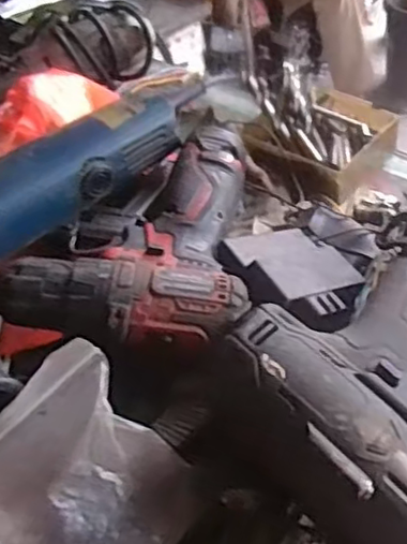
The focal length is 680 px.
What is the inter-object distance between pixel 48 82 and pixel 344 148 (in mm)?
262

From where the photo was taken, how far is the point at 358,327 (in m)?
0.38

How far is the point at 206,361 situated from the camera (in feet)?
1.34

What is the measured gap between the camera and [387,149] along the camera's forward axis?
1.950 feet

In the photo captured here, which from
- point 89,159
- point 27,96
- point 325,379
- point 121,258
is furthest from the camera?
point 27,96

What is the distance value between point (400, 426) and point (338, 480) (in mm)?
39

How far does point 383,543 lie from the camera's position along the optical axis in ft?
1.03

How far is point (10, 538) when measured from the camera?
0.37m

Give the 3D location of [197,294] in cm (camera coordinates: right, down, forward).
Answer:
(-0.3, 1.2, 40.8)

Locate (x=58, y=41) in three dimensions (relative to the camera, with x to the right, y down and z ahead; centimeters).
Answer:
(-14.4, -23.0, 67.8)

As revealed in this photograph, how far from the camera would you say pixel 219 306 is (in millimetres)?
407

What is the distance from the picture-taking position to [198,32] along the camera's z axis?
202.8 centimetres

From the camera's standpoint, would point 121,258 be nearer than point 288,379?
No

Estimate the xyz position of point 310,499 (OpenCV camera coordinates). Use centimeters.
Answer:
(5.0, 10.3, 32.8)

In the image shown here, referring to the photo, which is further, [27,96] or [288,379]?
[27,96]

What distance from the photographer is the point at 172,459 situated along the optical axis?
373 millimetres

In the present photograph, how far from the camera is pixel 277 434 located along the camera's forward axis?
338 mm

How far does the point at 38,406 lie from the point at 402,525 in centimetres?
18.3

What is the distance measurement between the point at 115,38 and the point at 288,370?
0.45 meters

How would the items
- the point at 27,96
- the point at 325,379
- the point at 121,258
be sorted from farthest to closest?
1. the point at 27,96
2. the point at 121,258
3. the point at 325,379

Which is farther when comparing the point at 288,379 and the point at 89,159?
the point at 89,159

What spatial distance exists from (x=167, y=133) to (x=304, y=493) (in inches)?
11.56

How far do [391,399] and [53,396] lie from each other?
0.554ft
